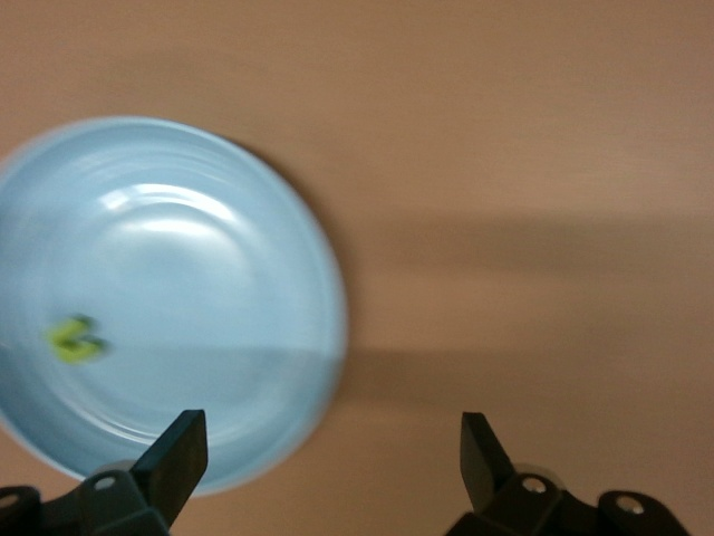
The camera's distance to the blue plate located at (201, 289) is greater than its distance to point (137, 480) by 12.5 cm.
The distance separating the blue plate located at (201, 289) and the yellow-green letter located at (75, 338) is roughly 7.7 cm.
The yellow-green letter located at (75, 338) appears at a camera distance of 24.0 cm.
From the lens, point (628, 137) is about 22.7 cm away.
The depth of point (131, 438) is 24.6 cm.
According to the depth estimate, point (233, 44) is 22.3 cm from the camera.
